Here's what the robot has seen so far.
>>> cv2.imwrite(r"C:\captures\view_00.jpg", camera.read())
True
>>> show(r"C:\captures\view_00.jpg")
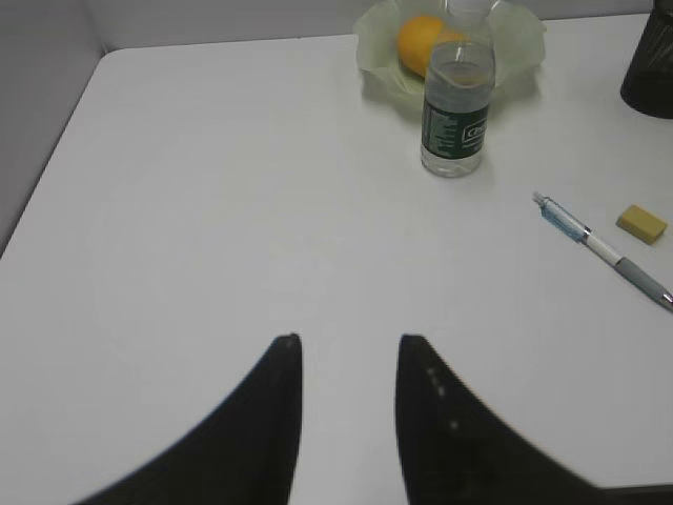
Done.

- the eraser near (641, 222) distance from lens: 44 cm
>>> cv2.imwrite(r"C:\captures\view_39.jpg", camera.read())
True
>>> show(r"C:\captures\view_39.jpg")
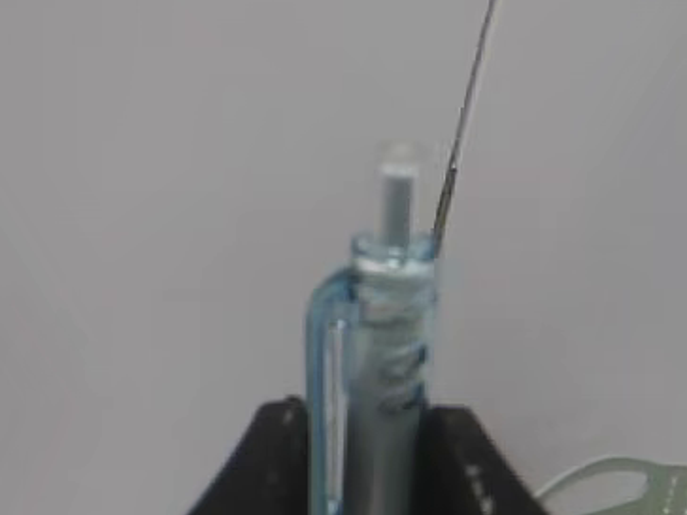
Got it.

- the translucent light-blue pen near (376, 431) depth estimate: 11 cm
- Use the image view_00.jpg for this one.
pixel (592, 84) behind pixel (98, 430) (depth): 23 cm
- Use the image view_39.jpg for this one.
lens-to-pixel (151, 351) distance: 33 cm
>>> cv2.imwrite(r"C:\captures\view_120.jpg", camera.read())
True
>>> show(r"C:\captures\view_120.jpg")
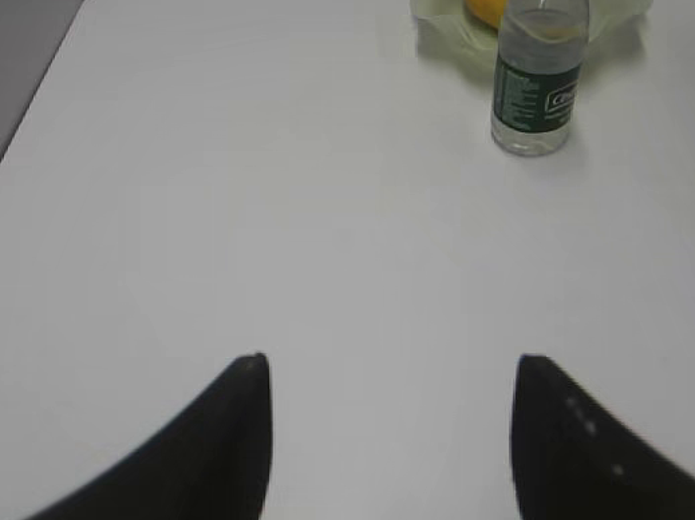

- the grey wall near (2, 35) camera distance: 54 cm
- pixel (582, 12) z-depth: 41 cm
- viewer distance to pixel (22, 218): 49 cm
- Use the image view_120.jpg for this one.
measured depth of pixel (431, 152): 50 cm
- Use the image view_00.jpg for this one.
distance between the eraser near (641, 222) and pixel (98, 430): 45 cm
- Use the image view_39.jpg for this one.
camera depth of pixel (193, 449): 36 cm
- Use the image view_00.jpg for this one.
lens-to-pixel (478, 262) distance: 43 cm
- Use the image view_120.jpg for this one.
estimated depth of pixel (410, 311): 41 cm
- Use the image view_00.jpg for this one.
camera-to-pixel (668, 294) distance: 39 cm
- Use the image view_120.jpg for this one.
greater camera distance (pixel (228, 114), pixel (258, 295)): pixel (228, 114)
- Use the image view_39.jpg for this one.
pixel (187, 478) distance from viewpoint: 36 cm
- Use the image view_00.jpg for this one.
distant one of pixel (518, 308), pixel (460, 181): pixel (460, 181)
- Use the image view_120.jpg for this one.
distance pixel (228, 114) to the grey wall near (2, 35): 19 cm
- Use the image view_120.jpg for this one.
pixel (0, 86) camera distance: 54 cm
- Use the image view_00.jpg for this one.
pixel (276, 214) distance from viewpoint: 48 cm
